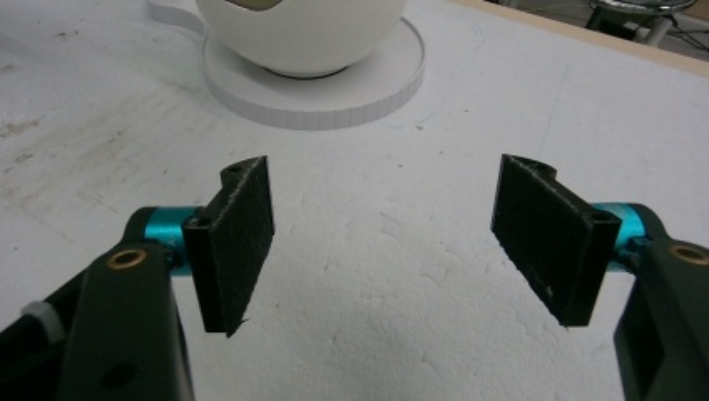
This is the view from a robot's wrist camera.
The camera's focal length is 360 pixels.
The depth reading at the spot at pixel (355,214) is 19.2 cm.
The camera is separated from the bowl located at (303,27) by 18.9 cm.
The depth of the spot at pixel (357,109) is 23.0 cm.
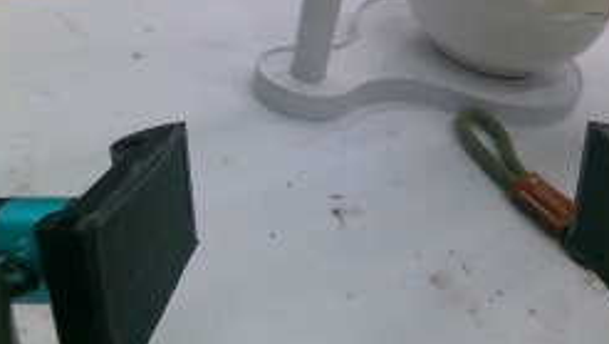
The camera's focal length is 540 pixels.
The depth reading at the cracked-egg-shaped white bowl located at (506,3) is 29.0 cm.
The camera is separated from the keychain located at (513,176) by 26.9 cm.
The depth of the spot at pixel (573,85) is 36.2 cm.
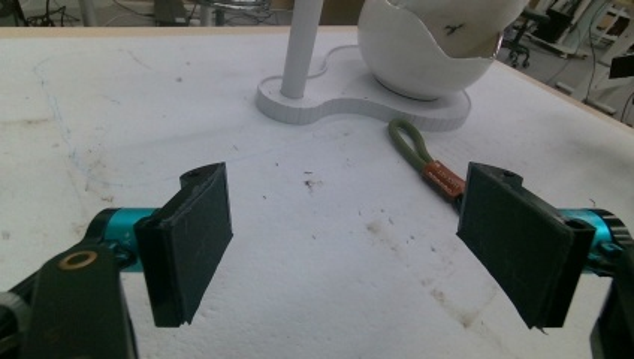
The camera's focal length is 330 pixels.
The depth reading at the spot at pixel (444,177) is 24.0 cm.
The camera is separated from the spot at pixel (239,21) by 230.5 cm.
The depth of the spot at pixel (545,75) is 300.9 cm.
